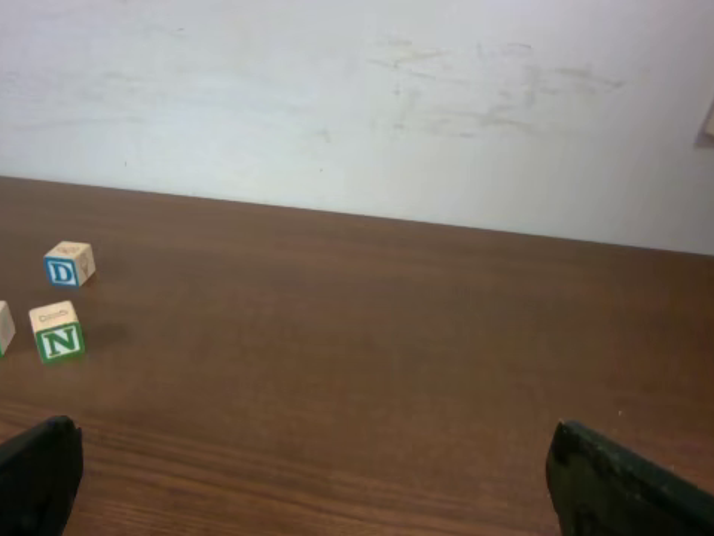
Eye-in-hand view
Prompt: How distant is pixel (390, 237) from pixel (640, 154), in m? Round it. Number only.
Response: 0.30

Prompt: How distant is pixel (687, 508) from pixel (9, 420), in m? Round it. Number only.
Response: 0.35

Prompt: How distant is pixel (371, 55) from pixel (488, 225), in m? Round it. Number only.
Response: 0.26

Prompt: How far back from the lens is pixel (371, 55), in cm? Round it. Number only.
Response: 54

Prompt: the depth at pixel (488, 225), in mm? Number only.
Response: 638

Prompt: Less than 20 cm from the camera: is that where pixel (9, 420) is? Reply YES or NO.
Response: NO

